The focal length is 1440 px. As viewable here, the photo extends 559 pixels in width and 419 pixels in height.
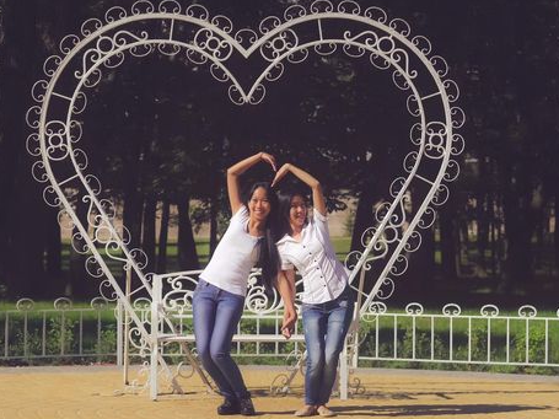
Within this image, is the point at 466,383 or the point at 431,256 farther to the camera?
the point at 431,256

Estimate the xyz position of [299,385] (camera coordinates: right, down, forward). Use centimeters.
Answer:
(18, 162, 1330)

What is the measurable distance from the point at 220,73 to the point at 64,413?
61.3 ft

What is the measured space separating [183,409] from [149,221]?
24.1 metres

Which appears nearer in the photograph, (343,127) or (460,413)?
(460,413)

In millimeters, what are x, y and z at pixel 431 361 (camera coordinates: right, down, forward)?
(1585, 1585, 15048)

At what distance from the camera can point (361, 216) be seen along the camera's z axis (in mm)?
31358

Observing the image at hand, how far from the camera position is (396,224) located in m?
13.7

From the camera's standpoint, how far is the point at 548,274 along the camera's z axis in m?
49.6

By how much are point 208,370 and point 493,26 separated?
1949 centimetres

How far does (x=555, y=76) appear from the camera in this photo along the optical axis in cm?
3341

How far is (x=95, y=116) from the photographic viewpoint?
30.2 meters

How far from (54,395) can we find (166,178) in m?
17.4

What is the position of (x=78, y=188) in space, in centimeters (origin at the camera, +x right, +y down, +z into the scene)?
(-419, -43, 2986)

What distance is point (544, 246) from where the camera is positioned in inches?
2345

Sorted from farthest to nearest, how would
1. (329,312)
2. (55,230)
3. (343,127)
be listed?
1. (55,230)
2. (343,127)
3. (329,312)

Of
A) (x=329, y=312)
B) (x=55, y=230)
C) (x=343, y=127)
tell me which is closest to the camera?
(x=329, y=312)

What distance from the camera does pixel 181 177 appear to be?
29612mm

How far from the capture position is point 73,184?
3033 centimetres

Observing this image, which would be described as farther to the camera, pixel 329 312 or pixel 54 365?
pixel 54 365

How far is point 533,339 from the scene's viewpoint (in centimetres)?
1562

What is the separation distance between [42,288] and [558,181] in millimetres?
17650

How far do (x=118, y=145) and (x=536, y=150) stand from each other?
415 inches
